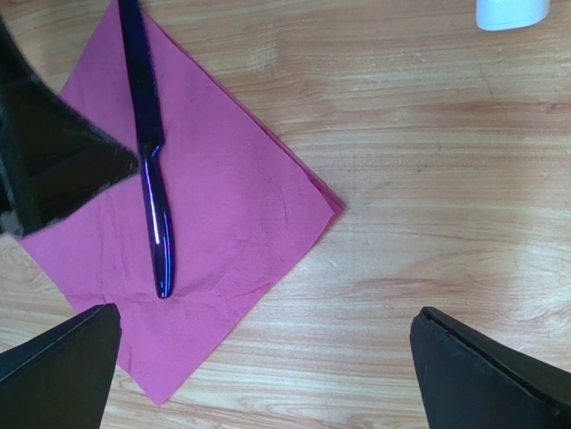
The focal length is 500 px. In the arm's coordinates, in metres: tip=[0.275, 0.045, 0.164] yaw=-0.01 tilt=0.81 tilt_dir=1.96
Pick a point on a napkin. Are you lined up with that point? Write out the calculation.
Napkin: pixel (241, 215)
Going straight down, the gripper lands at: (365, 252)
Gap right in the image ≈ -0.077 m
Gap up in the image ≈ 0.019 m
Image right, in the arm's axes = (cos(yaw), sin(yaw)) = (cos(-0.01), sin(-0.01)) = (1.000, -0.010)
Image up, in the arm's axes = (-sin(yaw), cos(yaw)) = (0.010, 1.000)
Move = gap right · image right + gap up · image up = -0.077 · (1.000, -0.010) + 0.019 · (0.010, 1.000) = (-0.077, 0.020) m
New position = tip + move = (0.275, 0.045) + (-0.077, 0.020) = (0.198, 0.065) m
Distance to move = √((-0.077)² + 0.020²) = 0.080 m
Lined up (within 0.02 m)? 0.080 ≥ 0.02, so no
